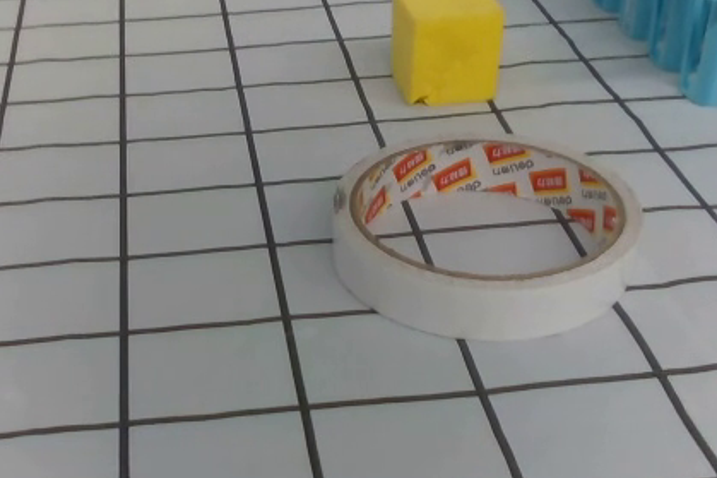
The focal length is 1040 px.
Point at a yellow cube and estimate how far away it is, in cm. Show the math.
Position in the image: (449, 24)
Endpoints: (392, 42), (500, 42)
Size in pixels = 500 - 392 = 108 px
True size ≈ 4.5 cm
Depth = focal length * true size / size in pixels = 1040 * 4.5 / 108 = 43.3 cm
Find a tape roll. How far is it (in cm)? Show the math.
Position in the image: (437, 298)
Endpoints: (334, 238), (637, 238)
Size in pixels = 637 - 334 = 303 px
True size ≈ 9.2 cm
Depth = focal length * true size / size in pixels = 1040 * 9.2 / 303 = 31.6 cm
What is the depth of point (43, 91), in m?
0.460
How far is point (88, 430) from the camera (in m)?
0.287
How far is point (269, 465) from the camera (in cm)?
27.4
